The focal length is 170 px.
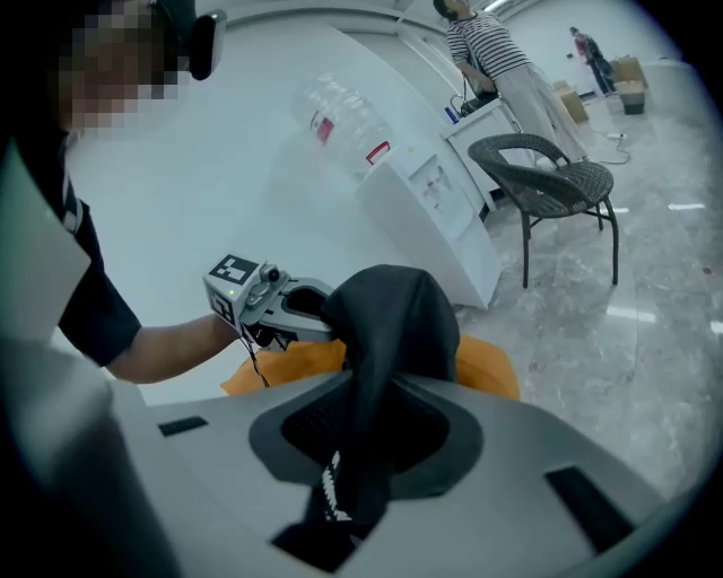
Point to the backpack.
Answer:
[390,309]

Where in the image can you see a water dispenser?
[435, 215]

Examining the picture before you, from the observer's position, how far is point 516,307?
672 mm

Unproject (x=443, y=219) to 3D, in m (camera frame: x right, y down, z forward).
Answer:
(0.290, -0.265, 0.593)

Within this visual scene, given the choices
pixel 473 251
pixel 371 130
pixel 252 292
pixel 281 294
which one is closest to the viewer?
pixel 252 292

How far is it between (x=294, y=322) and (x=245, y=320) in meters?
0.064

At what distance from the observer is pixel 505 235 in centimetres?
100.6

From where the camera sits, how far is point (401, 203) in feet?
1.953

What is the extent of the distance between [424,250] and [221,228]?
2.849 feet

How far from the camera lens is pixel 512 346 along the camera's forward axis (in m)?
0.587

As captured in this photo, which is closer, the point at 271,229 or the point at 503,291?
the point at 271,229

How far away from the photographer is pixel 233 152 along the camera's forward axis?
50.5 cm

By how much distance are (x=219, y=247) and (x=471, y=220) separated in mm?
1079

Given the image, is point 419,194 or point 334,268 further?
point 334,268

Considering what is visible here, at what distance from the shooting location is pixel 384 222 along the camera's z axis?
76.1cm

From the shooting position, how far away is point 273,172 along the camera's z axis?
0.594 m

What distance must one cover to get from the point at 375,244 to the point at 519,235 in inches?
39.81

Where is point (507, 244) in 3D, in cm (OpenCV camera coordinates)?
(95.3, -30.1, 94.5)

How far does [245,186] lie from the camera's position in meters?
0.555
